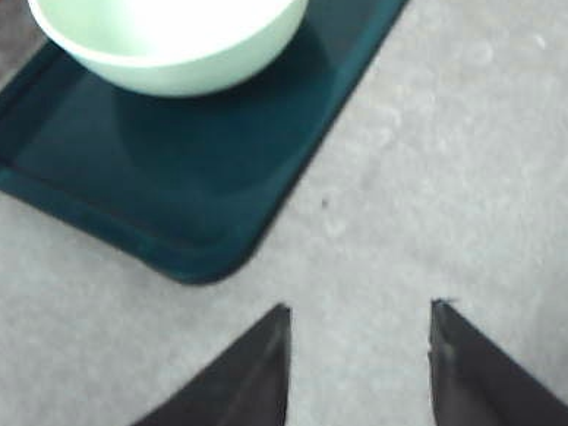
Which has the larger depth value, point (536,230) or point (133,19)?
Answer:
point (133,19)
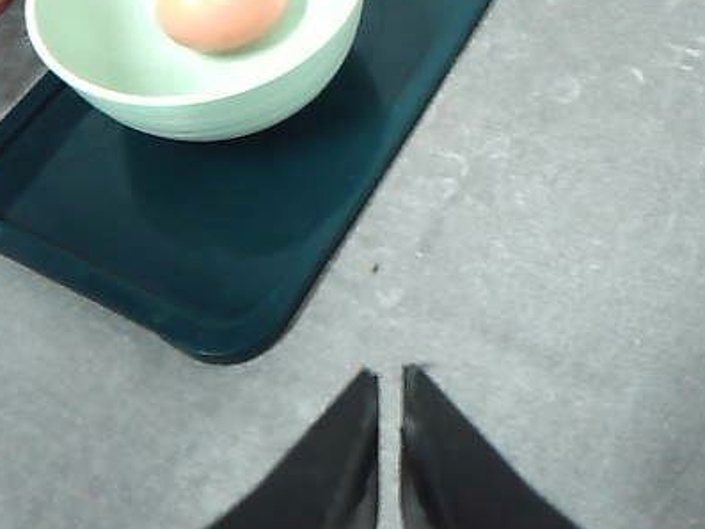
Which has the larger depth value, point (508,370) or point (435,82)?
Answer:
point (435,82)
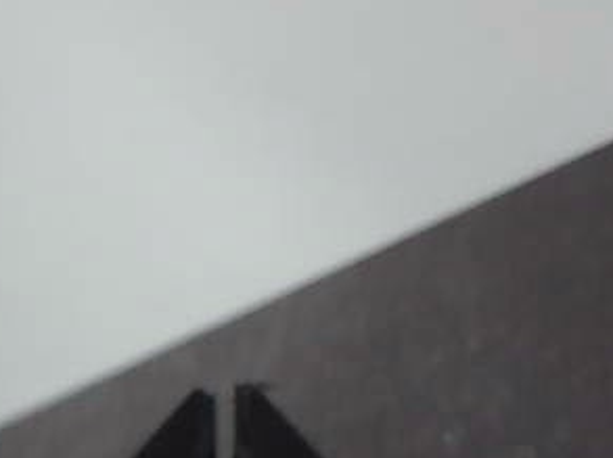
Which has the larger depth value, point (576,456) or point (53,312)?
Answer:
point (53,312)
